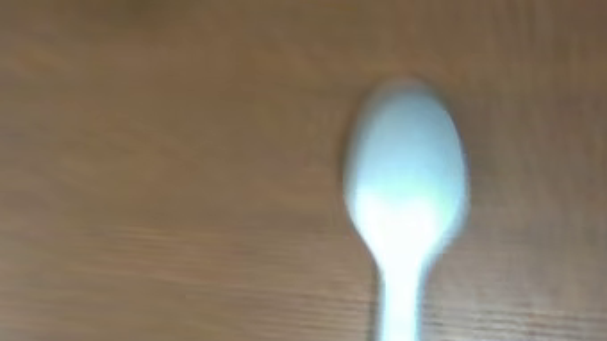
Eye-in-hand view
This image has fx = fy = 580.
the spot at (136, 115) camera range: 7.1 inches
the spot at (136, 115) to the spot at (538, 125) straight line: 4.7 inches
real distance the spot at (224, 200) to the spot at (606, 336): 5.0 inches
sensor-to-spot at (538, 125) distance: 7.0 inches
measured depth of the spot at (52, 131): 7.1 inches
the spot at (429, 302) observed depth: 7.4 inches
